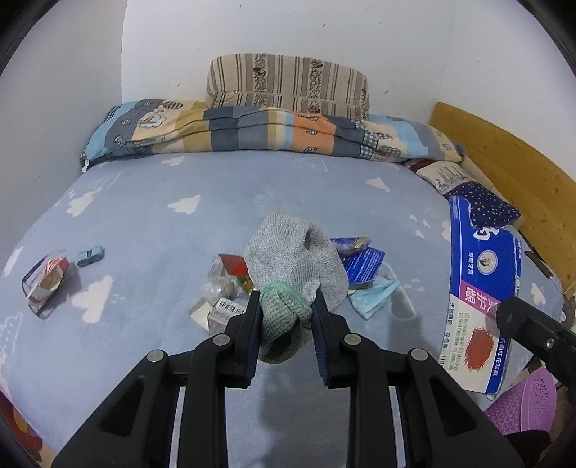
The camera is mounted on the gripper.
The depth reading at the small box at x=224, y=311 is 24.3cm.
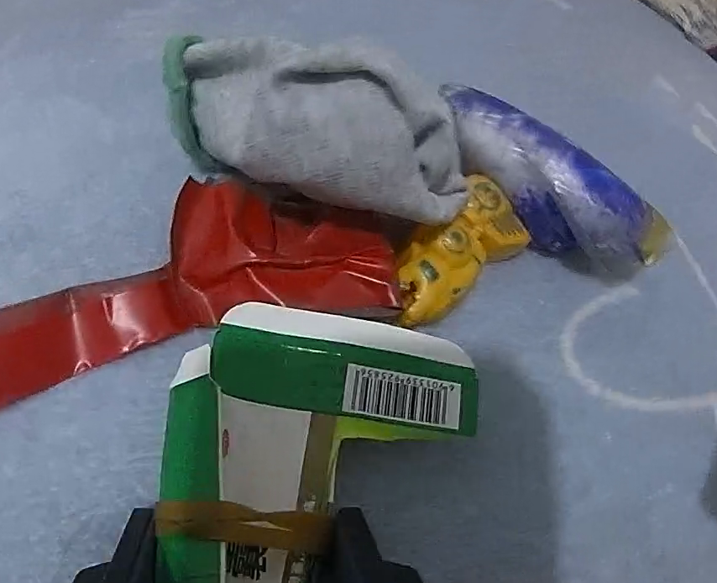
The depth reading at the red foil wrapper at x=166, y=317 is 13.4cm.
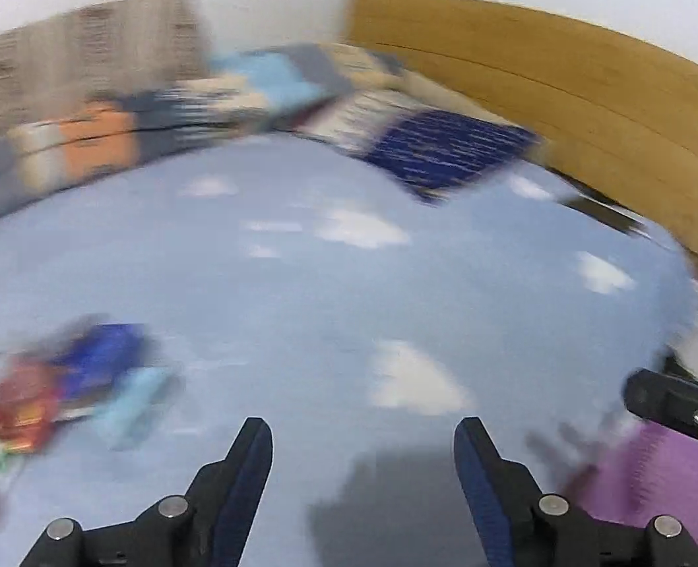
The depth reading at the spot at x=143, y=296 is 44.8cm.
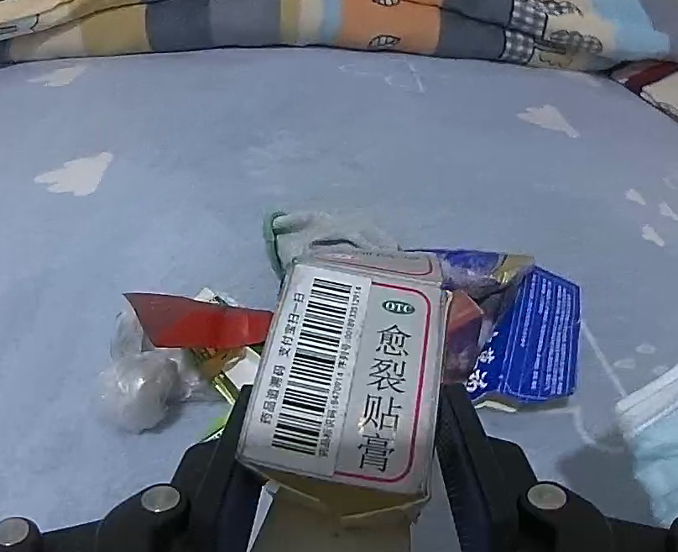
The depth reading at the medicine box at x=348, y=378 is 9.3cm.
